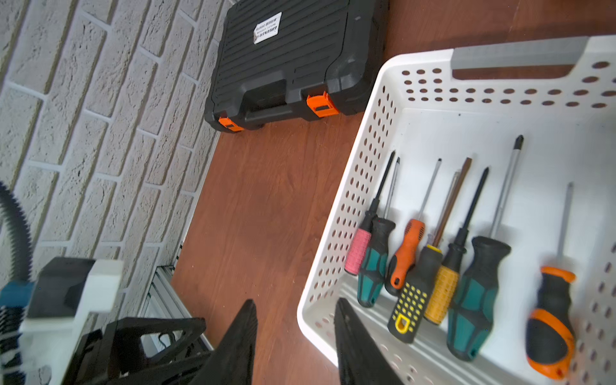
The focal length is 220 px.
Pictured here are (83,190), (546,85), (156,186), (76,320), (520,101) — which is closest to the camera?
(76,320)

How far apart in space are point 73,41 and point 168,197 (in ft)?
1.132

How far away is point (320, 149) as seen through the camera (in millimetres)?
372

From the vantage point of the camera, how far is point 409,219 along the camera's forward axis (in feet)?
0.841

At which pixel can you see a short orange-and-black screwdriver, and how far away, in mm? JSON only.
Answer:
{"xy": [549, 320], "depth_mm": 174}

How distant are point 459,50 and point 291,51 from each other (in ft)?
0.762

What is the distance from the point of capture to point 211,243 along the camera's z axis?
0.496 m

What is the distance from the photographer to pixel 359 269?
10.43 inches

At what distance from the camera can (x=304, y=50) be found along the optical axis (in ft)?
1.080

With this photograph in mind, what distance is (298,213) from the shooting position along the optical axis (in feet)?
1.220

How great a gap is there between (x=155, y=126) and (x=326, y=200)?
18.18 inches

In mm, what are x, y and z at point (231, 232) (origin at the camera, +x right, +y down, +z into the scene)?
(-140, 89, 465)

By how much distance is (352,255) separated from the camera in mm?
277

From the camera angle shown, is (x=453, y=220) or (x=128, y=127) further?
(x=128, y=127)

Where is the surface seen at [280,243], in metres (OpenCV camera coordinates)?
(-0.027, 0.091, 0.380)

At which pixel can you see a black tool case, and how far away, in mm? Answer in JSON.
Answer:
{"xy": [289, 60], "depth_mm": 345}

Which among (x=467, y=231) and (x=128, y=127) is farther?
(x=128, y=127)

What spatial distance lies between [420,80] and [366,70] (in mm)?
65

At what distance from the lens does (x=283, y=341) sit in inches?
13.24
